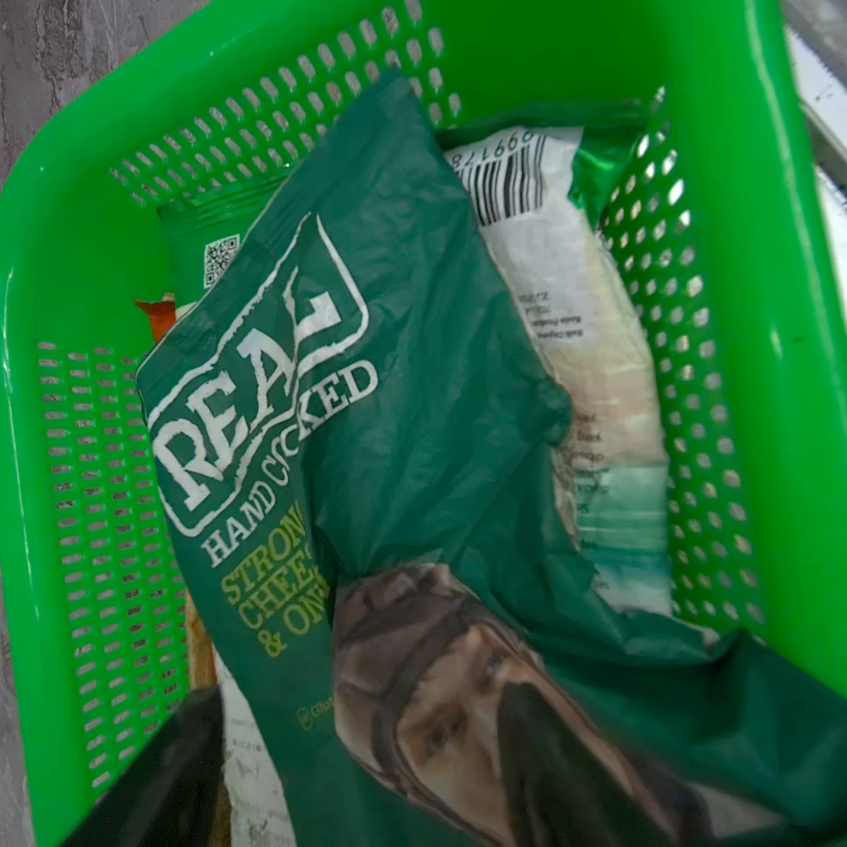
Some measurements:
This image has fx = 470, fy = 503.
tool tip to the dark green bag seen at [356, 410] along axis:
3 inches
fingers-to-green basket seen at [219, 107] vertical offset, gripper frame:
up: 4 inches
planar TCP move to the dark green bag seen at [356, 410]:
left: 0 inches, up: 1 inch
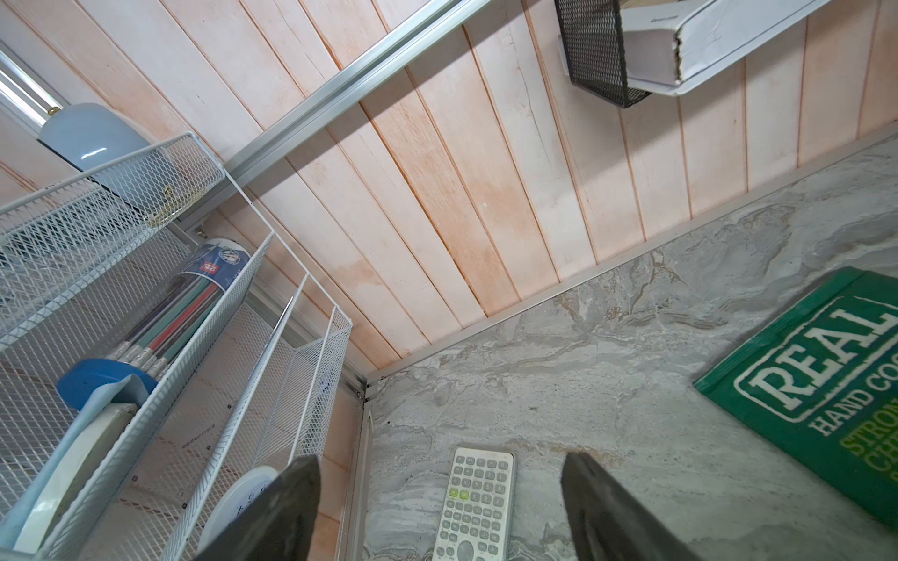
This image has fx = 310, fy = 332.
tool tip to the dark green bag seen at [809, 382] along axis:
6 inches
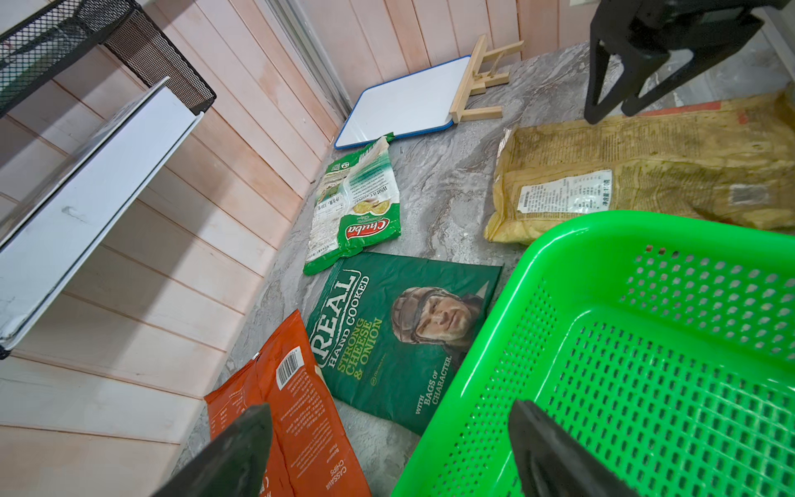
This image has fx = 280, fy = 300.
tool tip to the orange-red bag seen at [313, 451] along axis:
5 inches
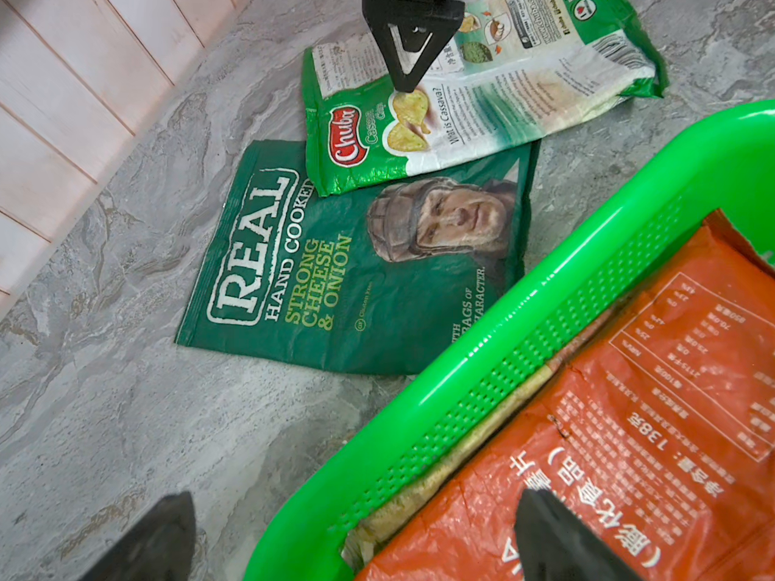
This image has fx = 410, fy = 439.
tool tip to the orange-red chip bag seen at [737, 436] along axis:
3 inches
